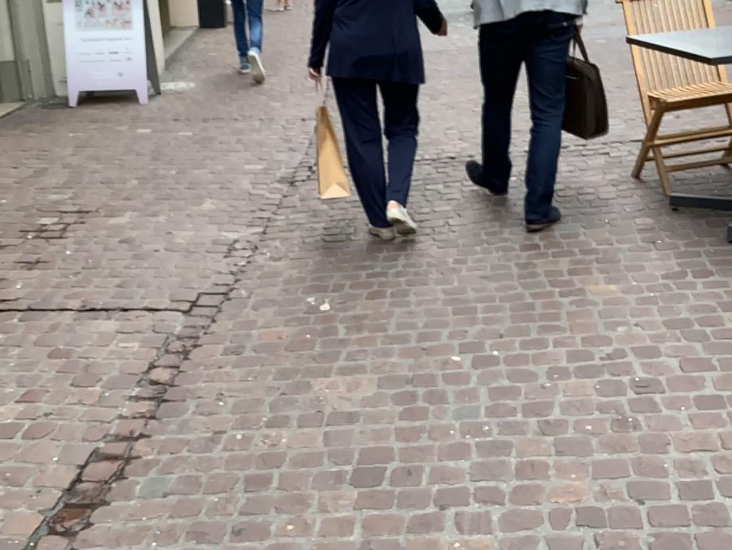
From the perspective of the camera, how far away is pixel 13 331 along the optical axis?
3885 mm

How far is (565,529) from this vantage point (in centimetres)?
245

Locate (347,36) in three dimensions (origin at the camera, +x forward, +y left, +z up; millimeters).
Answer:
(4197, 77, 980)

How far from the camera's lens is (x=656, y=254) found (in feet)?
13.5

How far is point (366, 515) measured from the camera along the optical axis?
102 inches

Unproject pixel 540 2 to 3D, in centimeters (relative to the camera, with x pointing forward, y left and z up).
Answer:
(423, -73, 113)

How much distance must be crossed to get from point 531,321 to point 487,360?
337 millimetres

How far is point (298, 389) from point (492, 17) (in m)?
1.92

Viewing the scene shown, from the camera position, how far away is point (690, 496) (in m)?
2.52

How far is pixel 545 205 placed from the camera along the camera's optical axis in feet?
14.7

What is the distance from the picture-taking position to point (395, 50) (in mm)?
4203

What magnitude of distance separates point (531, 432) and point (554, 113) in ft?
6.50

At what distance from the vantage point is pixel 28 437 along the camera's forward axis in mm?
3130

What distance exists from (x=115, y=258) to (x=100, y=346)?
0.96 m

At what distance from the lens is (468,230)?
4630mm

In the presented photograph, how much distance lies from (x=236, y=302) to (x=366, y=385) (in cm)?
96

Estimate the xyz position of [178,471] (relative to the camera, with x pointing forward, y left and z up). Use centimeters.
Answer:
(290, 52, -54)
